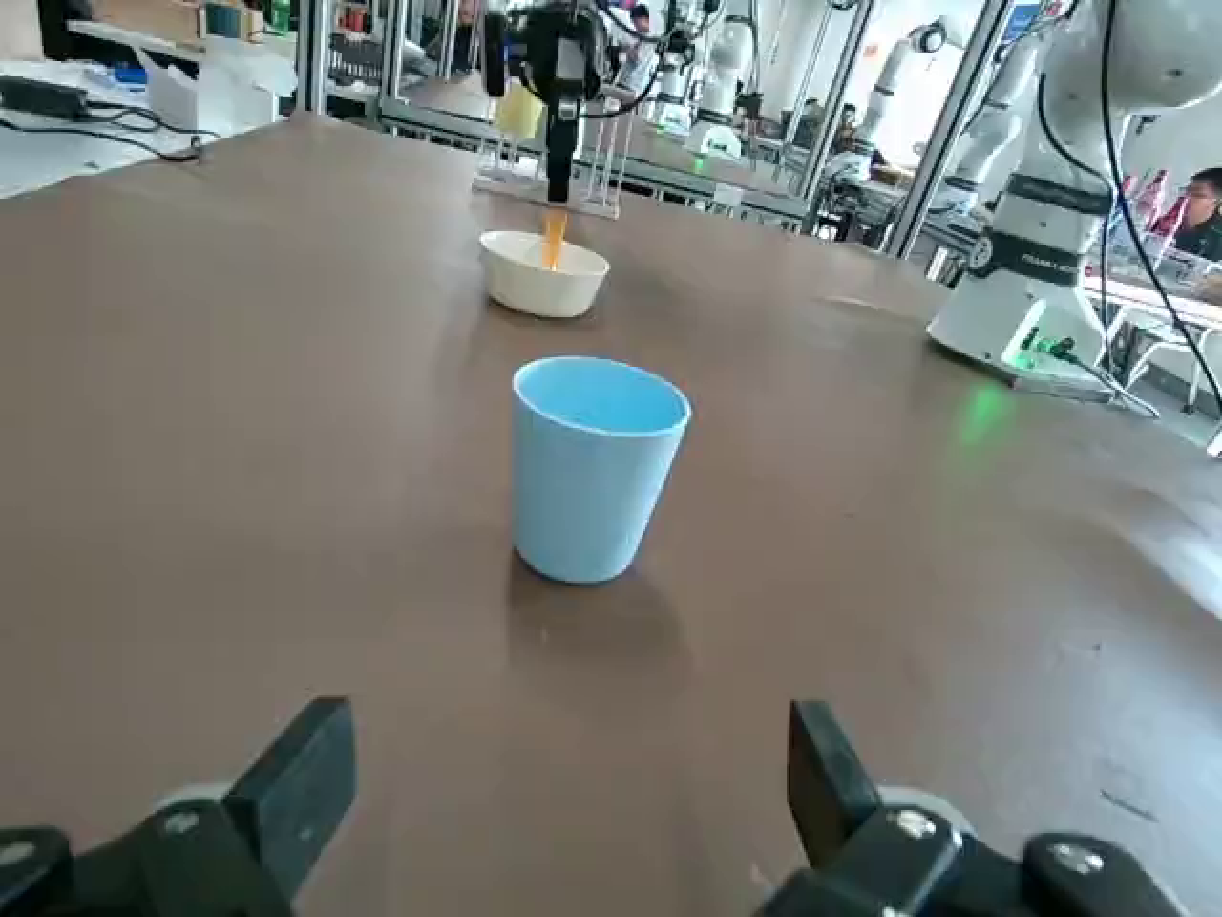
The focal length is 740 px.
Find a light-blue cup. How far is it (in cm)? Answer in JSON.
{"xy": [583, 505], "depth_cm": 30.5}
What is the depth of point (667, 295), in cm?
82.1
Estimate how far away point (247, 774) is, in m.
0.113
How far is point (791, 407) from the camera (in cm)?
60.4
